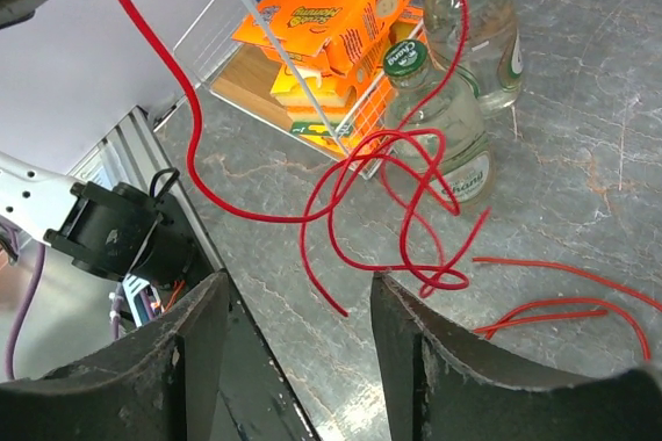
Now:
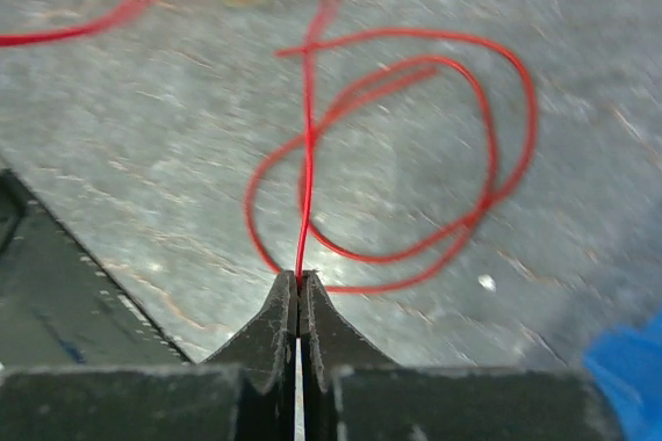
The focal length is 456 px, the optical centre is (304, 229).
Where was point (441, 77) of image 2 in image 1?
[611, 319]
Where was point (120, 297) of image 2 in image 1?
[294, 405]
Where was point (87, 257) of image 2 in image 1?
[274, 362]
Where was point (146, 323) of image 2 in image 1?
[311, 434]
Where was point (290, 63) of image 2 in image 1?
[481, 266]
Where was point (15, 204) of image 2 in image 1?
[225, 300]
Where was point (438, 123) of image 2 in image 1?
[602, 357]
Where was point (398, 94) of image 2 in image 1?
[570, 322]
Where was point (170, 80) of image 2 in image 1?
[375, 246]
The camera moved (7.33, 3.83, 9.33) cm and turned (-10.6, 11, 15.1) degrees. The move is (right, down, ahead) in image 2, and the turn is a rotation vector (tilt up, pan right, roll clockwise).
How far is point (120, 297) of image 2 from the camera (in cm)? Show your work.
Same point in image 1: (294, 405)
Lens distortion: small
With the camera's turn undone = (294, 405) rotated by (10.6, -11, -15.1) degrees = (243, 324)
Parallax in x = 243 - 120 = 123 px
Pixels from centre = 243 - 304 = -61 px
Depth = (focal length * move right - pixels from centre * move ahead) / parallax = (456 * 7.33 - (-61) * 9.33) / 123 = (3342.48 - (-569.13)) / 123 = 3911.61 / 123 = 31.8 cm
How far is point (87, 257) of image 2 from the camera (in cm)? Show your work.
Same point in image 1: (274, 362)
Lens distortion: small
With the camera's turn undone = (274, 362) rotated by (10.6, -11, -15.1) degrees = (212, 292)
Parallax in x = 212 - 87 = 125 px
Pixels from centre = 212 - 304 = -92 px
Depth = (focal length * move right - pixels from centre * move ahead) / parallax = (456 * 7.33 - (-92) * 9.33) / 125 = (3342.48 - (-858.36)) / 125 = 4200.84 / 125 = 33.6 cm
